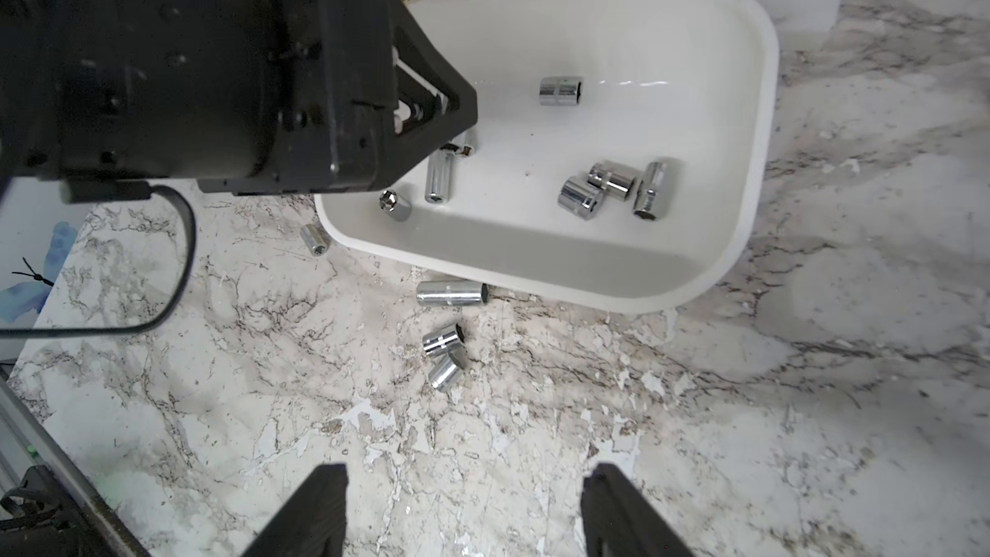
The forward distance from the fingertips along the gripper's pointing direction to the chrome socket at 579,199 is 18 centimeters.
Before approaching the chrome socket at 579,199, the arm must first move 8 centimeters to the right and 0 centimeters up.
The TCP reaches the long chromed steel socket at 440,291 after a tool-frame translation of 1 centimeter to the left, 5 centimeters down and 17 centimeters forward.
